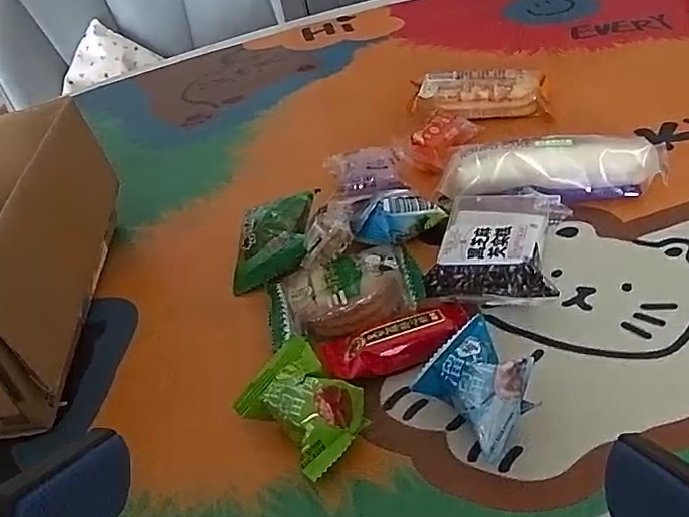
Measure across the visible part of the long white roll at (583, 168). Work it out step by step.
Real span ≈ 12.5 cm
Edge pixels: (446, 168), (664, 168)
Span in the image = 664 − 446 = 218 px
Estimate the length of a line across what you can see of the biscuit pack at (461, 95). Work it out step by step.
Real span ≈ 8.7 cm
Edge pixels: (416, 95), (541, 95)
Span in the image = 541 − 416 = 125 px
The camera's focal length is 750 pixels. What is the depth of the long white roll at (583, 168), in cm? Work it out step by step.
Distance from the camera = focal length × real span / span in the image = 750 × 12.5 / 218 = 43.0 cm
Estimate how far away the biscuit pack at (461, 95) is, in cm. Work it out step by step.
Distance from the camera = focal length × real span / span in the image = 750 × 8.7 / 125 = 52.2 cm
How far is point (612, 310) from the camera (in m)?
0.35
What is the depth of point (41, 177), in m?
0.39
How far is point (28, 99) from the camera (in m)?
0.96
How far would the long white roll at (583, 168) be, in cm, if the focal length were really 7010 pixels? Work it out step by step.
Distance from the camera = focal length × real span / span in the image = 7010 × 12.5 / 218 = 401.9 cm
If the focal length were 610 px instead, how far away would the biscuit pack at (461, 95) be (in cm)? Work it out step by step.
Distance from the camera = focal length × real span / span in the image = 610 × 8.7 / 125 = 42.5 cm
